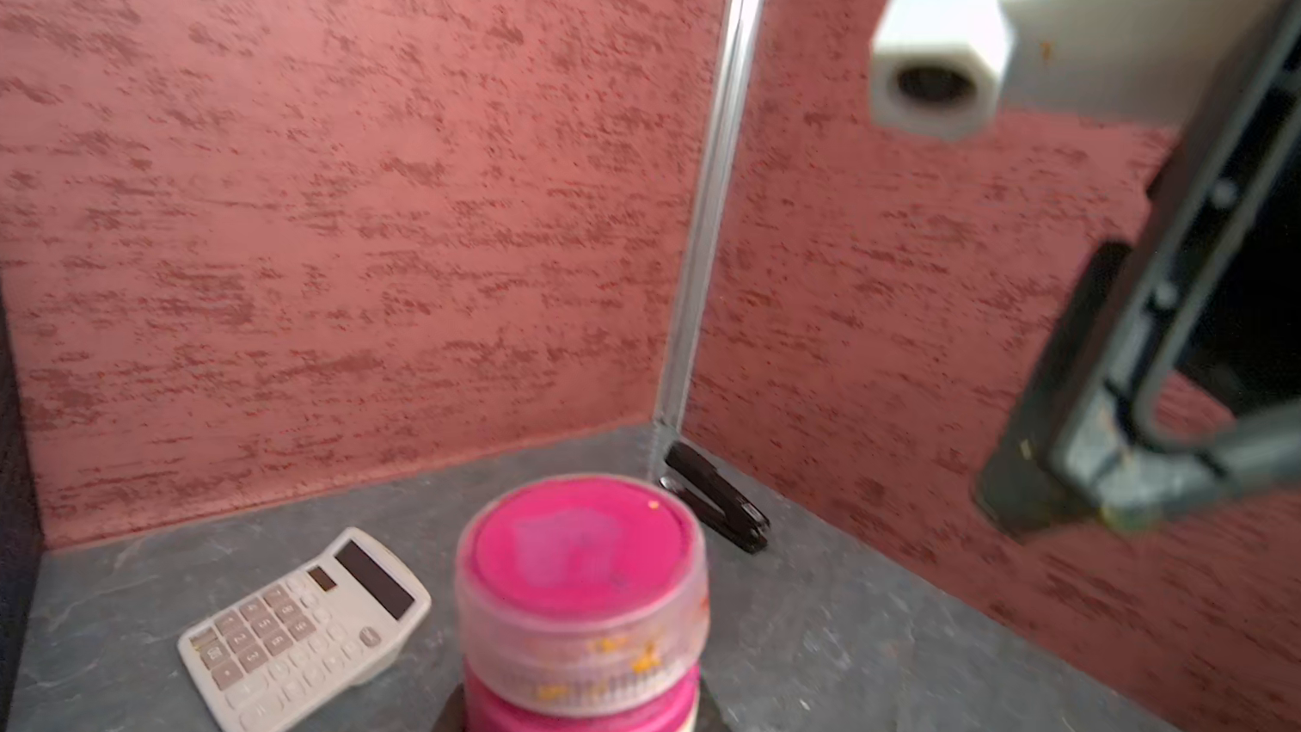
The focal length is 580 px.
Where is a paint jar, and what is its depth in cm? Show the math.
Pixel: (579, 557)
Opposite edges: (465, 688), (697, 668)
Span in the image = √((697 - 465)² + (688 - 668)²) = 233 px
Actual span ≈ 2.9 cm
Depth = focal length × actual span / span in the image = 580 × 2.9 / 233 = 7.2 cm
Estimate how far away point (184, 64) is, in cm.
46.8
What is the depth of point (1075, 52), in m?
0.137
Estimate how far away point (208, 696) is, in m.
0.377
